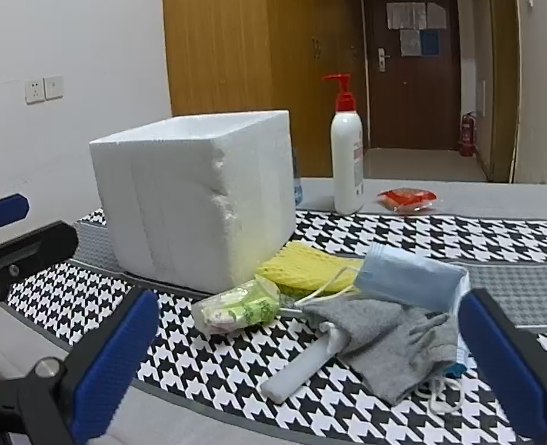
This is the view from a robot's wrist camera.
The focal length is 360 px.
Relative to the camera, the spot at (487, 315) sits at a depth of 8 cm.
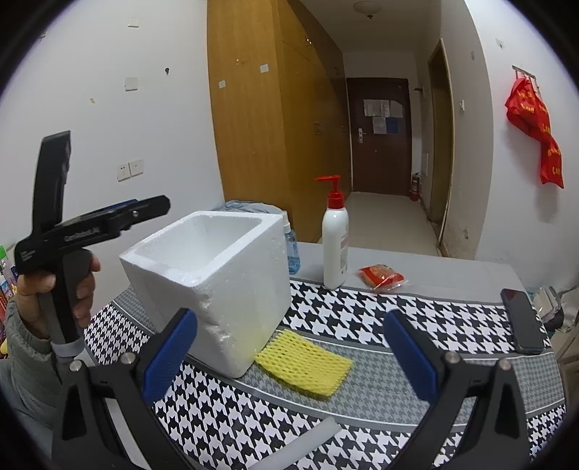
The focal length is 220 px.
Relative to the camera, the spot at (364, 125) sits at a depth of 306 cm.
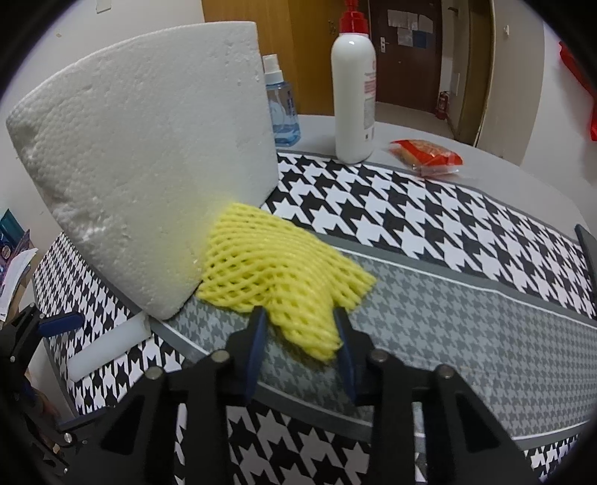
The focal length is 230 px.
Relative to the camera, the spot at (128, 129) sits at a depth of 7 cm.
